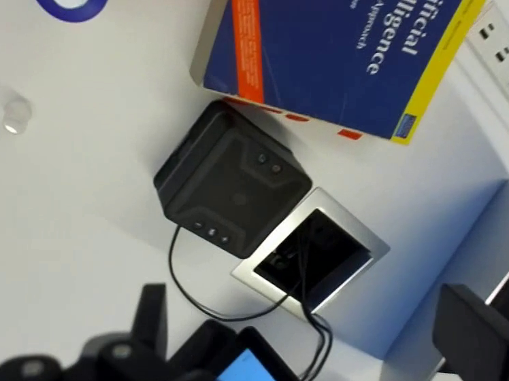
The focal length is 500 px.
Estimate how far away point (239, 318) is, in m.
0.704
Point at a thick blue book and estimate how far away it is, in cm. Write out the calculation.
Position in the image: (339, 62)
Edges: (191, 71), (444, 71)
Span in pixels = 444 - 191 = 253 px
Real span ≈ 25.6 cm
Depth = focal length * real span / span in pixels = 500 * 25.6 / 253 = 50.6 cm
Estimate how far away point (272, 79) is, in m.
0.475
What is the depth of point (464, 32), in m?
0.486
